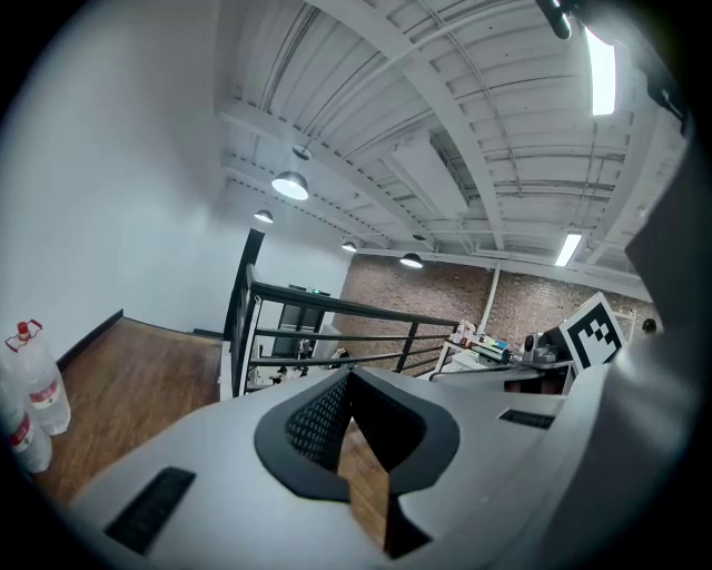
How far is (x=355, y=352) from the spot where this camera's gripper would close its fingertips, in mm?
6924

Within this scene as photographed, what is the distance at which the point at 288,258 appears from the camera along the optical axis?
6302 millimetres

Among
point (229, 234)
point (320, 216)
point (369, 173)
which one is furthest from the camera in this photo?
point (320, 216)

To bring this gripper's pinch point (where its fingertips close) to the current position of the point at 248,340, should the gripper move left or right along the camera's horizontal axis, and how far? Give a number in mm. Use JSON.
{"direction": "left", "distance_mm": 498}

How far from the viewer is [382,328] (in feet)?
19.30

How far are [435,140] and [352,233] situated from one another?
19.550ft

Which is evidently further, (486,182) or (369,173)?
(369,173)

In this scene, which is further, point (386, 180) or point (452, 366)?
point (386, 180)

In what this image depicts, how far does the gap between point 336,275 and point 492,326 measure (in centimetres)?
634.0

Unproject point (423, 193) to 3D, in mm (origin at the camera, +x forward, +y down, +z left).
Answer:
(2447, -1455, -1135)

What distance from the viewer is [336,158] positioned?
98.15 inches

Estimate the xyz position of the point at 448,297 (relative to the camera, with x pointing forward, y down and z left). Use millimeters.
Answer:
(4385, 450, -2695)

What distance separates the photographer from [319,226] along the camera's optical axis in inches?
268.05

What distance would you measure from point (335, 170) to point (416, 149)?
4.754 feet

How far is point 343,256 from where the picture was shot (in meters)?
7.87

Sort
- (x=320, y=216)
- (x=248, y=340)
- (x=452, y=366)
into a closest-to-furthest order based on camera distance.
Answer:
(x=248, y=340) → (x=452, y=366) → (x=320, y=216)

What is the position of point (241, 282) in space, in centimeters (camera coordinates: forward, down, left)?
(156.0, 0.3, 116.3)

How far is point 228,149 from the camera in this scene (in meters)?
2.71

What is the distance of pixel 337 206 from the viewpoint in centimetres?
483.4

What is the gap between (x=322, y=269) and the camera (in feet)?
24.07

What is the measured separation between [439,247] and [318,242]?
15.472ft

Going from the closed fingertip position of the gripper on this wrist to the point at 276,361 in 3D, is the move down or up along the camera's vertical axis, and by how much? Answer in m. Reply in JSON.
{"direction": "down", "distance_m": 0.394}

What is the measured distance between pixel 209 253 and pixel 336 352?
6.25m

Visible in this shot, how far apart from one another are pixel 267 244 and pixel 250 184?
7.113ft

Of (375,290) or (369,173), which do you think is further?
(375,290)

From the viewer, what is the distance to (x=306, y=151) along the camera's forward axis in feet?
5.84

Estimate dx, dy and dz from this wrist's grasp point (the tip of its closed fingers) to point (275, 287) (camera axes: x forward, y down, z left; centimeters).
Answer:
(64.1, -2.6, 37.9)
